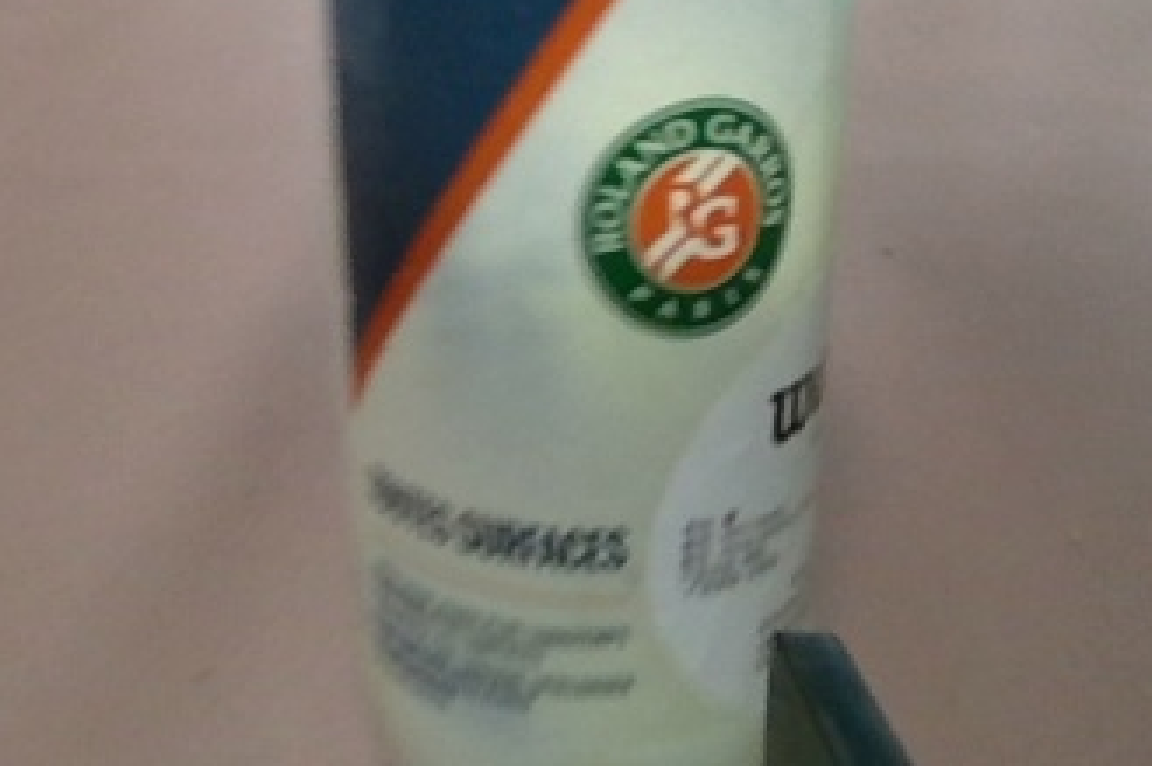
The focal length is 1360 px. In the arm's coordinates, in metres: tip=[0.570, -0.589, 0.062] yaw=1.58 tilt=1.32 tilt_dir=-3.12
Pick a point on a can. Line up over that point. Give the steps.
Can: pixel (583, 113)
Where the gripper would land: below the image
Error right in the image ~ 0.028 m
Error up in the image ~ 0.019 m
Image right, in the arm's axes = (cos(yaw), sin(yaw)) = (cos(1.58), sin(1.58)) = (-0.009, 1.000)
Image up, in the arm's axes = (-sin(yaw), cos(yaw)) = (-1.000, -0.009)
Move = error right * image right + error up * image up = 0.028 * (-0.009, 1.000) + 0.019 * (-1.000, -0.009) = (-0.019, 0.028) m
New position = tip + move = (0.570, -0.589) + (-0.019, 0.028) = (0.551, -0.561) m
Length of the move = sqrt((-0.019)**2 + 0.028**2) = 0.034 m
Lined up before the move (within 0.02 m)? 0.034 >= 0.02, so no
